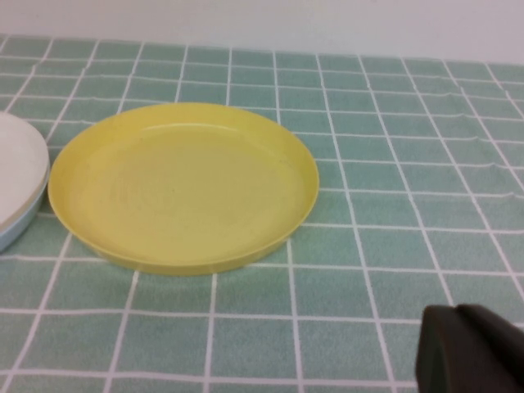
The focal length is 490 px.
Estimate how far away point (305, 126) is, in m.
0.46
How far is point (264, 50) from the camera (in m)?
0.57
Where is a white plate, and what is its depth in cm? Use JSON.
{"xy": [24, 155], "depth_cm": 37.8}
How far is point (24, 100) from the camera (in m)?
0.47
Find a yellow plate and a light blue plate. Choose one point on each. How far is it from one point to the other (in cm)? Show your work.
Yellow plate: at (172, 188), depth ~ 38.2 cm
Light blue plate: at (15, 227), depth ~ 32.9 cm
Difference across the image ~ 9.8 cm
Depth difference = 38.2 - 32.9 = 5.3 cm
Straight-line distance = sqrt(difference across the image**2 + depth difference**2) = sqrt(9.8**2 + 5.3**2) = 11.1 cm
